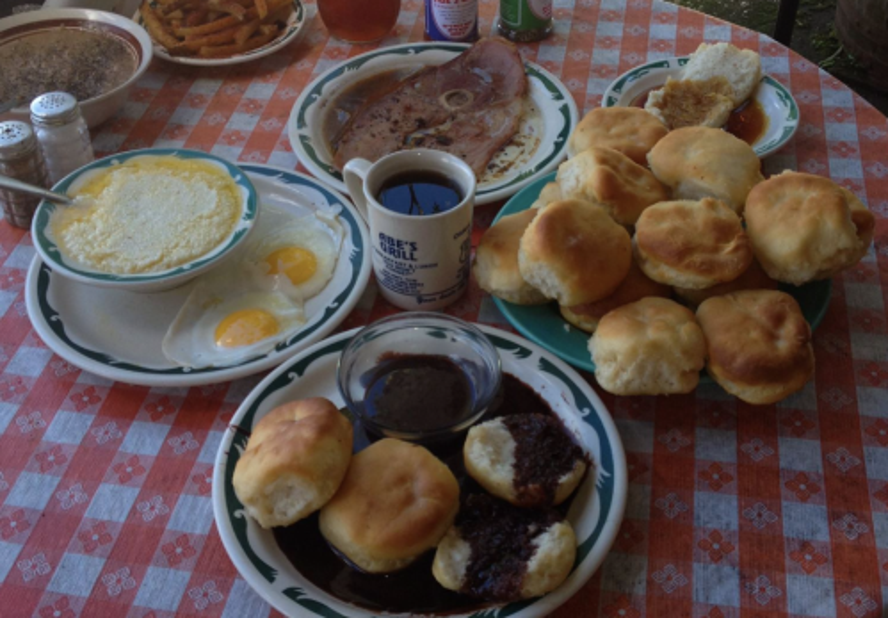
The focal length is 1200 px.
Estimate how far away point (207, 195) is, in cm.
95.5
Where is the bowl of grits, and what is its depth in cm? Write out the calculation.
Pixel: (146, 219)
Opposite edges: (34, 241), (257, 200)
Apparent size = √((257 − 34)² + (241 − 200)²) = 227 px
Actual size ≈ 17.5 cm
Distance from the camera = focal length × actual size ÷ apparent size = 1200 × 17.5 ÷ 227 = 92.5 cm
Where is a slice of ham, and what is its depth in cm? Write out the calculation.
Pixel: (445, 109)
Opposite edges: (337, 148), (525, 81)
Apparent size = √((525 − 337)² + (148 − 81)²) = 200 px
Actual size ≈ 18.8 cm
Distance from the camera = focal length × actual size ÷ apparent size = 1200 × 18.8 ÷ 200 = 112.8 cm
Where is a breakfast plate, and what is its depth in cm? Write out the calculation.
Pixel: (146, 317)
Opposite edges: (50, 346), (367, 243)
Apparent size = √((367 − 50)² + (346 − 243)²) = 333 px
Actual size ≈ 25.6 cm
Distance from the camera = focal length × actual size ÷ apparent size = 1200 × 25.6 ÷ 333 = 92.3 cm
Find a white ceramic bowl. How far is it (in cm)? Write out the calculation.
Pixel: (145, 278)
Opposite edges: (34, 244), (257, 211)
Apparent size = √((257 − 34)² + (244 − 211)²) = 225 px
Actual size ≈ 16.7 cm
Distance from the camera = focal length × actual size ÷ apparent size = 1200 × 16.7 ÷ 225 = 89.1 cm
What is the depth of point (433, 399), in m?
0.830
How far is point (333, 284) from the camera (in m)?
0.945
